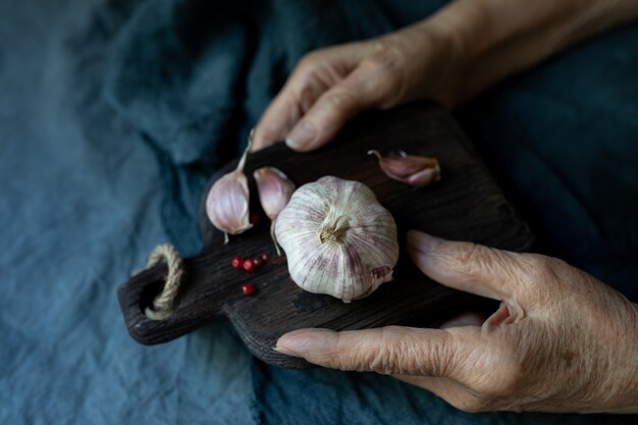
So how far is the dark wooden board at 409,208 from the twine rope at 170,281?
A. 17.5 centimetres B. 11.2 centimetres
B
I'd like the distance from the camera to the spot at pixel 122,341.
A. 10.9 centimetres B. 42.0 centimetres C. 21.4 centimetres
B
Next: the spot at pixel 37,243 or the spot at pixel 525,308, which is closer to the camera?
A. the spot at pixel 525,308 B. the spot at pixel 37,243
A
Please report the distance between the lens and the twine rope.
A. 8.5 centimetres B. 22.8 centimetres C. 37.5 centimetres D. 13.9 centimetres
C
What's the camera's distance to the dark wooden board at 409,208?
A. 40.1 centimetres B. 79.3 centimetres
A
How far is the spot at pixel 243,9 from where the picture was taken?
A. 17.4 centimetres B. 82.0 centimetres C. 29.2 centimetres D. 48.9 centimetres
D
